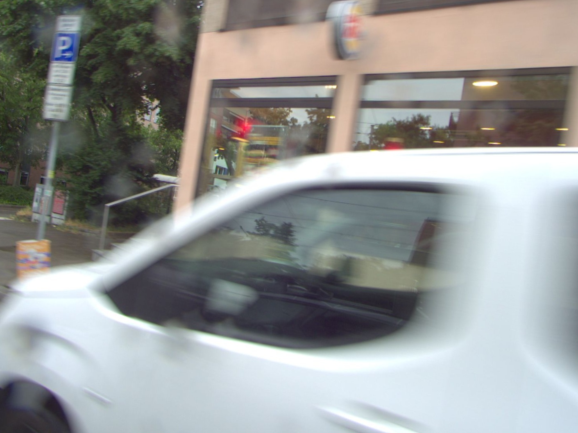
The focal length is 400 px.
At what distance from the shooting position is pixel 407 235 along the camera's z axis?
3.77 ft

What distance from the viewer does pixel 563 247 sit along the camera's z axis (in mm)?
1159

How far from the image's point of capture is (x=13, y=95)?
945 inches

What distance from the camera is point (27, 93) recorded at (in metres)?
23.5

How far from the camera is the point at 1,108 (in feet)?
75.3

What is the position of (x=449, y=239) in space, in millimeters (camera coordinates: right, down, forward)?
(446, 61, 1162)

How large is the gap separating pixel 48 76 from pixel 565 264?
651 cm

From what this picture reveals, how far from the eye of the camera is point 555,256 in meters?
1.13

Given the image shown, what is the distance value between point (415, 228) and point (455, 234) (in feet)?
0.33

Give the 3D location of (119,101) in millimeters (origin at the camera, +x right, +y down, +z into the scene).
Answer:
(-5492, -3579, 12705)

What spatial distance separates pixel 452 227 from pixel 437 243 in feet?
0.22

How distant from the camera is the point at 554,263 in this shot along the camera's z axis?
1183 mm

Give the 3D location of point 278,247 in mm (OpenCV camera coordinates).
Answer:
(-62, 165, 2230)

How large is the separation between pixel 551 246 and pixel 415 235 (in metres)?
0.38

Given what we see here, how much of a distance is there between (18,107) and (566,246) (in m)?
29.3

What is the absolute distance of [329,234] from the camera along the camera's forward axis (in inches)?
55.0

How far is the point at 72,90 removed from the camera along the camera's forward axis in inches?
221
